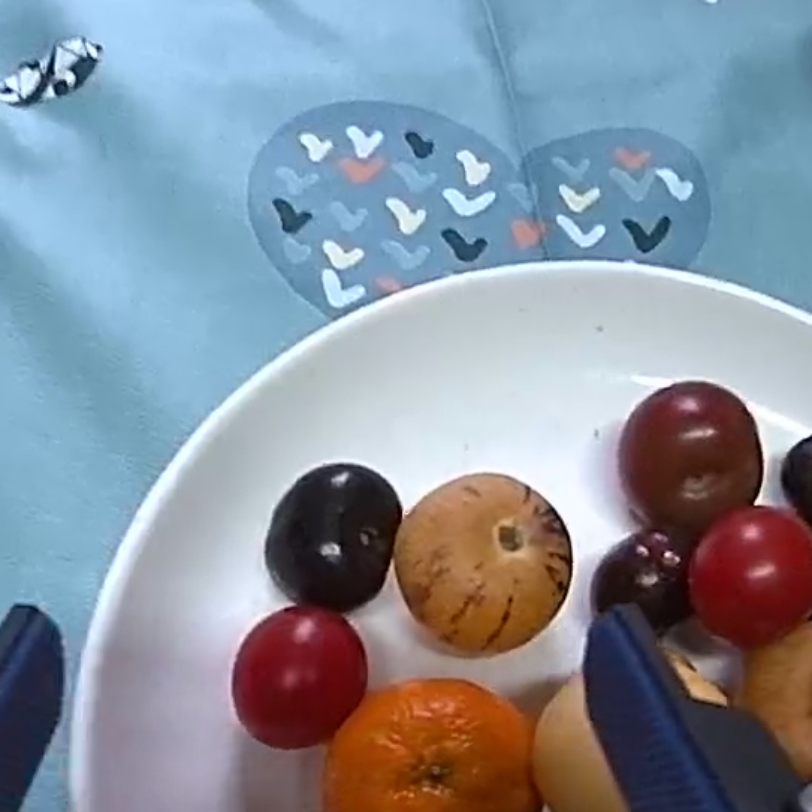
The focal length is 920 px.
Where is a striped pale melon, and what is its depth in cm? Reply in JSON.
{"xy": [482, 563], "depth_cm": 19.3}
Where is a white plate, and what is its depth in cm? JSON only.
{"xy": [471, 358], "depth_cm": 24.7}
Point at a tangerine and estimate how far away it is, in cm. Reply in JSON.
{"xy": [429, 784], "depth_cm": 16.1}
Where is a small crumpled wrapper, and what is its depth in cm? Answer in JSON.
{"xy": [45, 74], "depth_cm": 35.3}
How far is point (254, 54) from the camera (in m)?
0.361
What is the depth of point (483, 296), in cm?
24.8
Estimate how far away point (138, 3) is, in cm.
38.3
